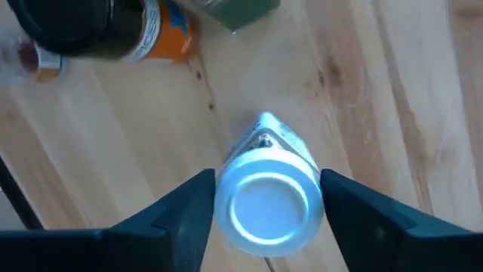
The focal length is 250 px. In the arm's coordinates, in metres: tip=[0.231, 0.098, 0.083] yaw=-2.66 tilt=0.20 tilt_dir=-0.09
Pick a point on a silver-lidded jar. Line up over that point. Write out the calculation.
Silver-lidded jar: pixel (269, 200)
Where the gripper would land: (267, 179)
Gap right in the picture ≈ 0.002 m
Gap up in the picture ≈ 0.001 m
Picture right, in the arm's axes = (cos(yaw), sin(yaw)) = (cos(-2.66), sin(-2.66)) = (-0.886, -0.463)
Picture up, in the arm's axes = (-sin(yaw), cos(yaw)) = (0.463, -0.886)
Move = gap right × picture right + gap up × picture up = 0.002 × (-0.886, -0.463) + 0.001 × (0.463, -0.886) = (-0.001, -0.002) m
Target = tip + move = (0.231, 0.098) + (-0.001, -0.002) = (0.230, 0.096) m
Distance to move = √((-0.001)² + (-0.002)²) = 0.002 m
Already lined up (within 0.02 m)? 0.002 < 0.02, so yes
